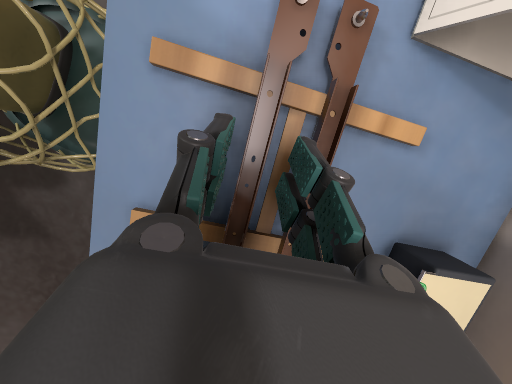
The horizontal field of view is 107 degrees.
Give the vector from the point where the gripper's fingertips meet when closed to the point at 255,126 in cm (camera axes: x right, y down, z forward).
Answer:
(-0.2, -4.1, 3.3)

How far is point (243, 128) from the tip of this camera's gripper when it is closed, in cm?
6.1

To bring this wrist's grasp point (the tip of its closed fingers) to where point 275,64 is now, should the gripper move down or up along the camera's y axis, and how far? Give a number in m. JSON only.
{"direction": "up", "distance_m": 0.087}

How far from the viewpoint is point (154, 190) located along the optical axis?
0.176 metres

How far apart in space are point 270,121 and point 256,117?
1.2 centimetres

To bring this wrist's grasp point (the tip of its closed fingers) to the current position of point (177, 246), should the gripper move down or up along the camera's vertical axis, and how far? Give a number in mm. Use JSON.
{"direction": "down", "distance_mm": 26}

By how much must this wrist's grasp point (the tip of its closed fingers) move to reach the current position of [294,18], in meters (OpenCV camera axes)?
(0.028, -0.118, 0.017)

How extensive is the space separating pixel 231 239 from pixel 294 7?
19.9 cm

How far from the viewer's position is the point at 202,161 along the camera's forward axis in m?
0.068

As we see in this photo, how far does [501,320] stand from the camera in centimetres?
21.2

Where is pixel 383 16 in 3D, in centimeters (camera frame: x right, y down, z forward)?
(10.8, -14.8, 15.9)

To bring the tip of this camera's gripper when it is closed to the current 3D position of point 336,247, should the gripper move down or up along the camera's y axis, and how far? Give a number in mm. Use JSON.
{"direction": "down", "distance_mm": 34}

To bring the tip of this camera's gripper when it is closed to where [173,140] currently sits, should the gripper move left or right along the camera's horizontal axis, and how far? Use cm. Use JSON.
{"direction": "left", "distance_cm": 7.4}

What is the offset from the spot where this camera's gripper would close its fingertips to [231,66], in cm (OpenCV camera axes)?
(-2.1, -8.5, 2.2)

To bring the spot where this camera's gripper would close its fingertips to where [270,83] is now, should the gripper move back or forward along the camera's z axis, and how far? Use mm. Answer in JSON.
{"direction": "forward", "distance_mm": 26}

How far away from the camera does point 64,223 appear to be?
3.136 ft

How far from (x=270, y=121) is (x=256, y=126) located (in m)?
0.013

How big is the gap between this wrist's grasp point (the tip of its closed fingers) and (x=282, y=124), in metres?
0.068

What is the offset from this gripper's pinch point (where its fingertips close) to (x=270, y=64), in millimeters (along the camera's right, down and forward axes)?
(10, -87, 23)

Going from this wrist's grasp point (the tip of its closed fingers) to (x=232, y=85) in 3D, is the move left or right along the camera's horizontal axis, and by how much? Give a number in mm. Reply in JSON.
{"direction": "left", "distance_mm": 20}
